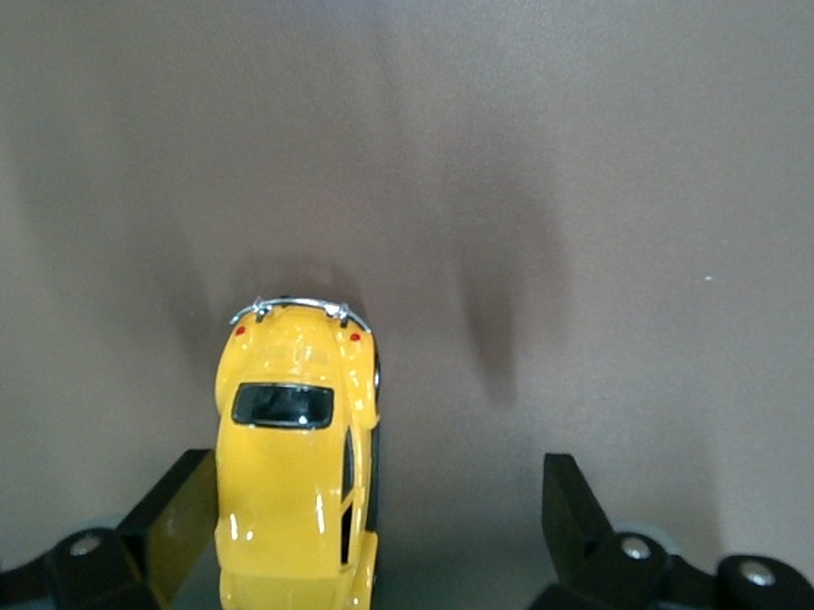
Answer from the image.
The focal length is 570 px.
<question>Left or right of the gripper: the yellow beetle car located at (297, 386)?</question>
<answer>Left, as far as I can tell.</answer>
